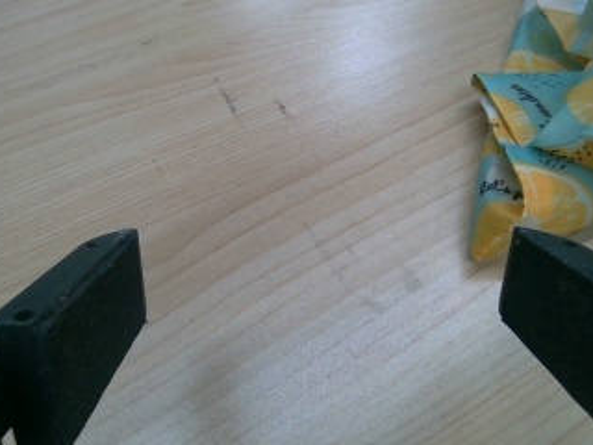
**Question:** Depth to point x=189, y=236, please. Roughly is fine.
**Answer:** 156 millimeters.

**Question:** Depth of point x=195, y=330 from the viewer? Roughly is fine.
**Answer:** 135 millimeters.

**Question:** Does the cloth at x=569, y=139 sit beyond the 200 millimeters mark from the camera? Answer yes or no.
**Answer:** No.

